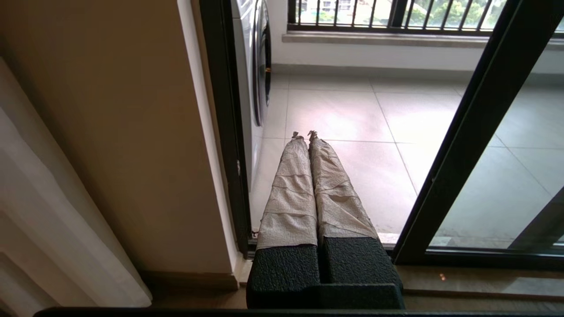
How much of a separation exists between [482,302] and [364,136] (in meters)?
0.895

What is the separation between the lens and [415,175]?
131.8cm

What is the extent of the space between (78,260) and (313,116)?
1.361 metres

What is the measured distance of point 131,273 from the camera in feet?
2.309

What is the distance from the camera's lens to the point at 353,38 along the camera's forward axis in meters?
1.903

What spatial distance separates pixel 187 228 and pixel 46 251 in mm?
259

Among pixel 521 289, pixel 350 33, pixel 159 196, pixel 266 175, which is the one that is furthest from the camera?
pixel 350 33

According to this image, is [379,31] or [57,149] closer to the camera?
[57,149]

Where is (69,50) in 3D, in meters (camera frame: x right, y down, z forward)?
(-0.299, -0.160, 0.401)

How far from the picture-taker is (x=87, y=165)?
54.2 centimetres

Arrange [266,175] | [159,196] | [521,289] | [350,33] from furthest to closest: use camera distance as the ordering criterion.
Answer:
[350,33]
[266,175]
[521,289]
[159,196]

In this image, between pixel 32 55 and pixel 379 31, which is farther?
pixel 379 31

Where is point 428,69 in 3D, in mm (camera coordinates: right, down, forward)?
(1041, -668, 2018)

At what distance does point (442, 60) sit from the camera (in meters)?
1.976

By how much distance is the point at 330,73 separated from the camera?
6.777 feet

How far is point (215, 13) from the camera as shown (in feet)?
1.464

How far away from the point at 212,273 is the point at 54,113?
560mm

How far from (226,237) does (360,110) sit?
128.9 cm

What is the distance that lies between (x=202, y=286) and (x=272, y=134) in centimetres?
88.4

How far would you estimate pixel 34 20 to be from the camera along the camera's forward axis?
14.78 inches

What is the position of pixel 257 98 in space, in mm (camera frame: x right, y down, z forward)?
(-81, -220, 978)

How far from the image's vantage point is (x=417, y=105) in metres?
1.770
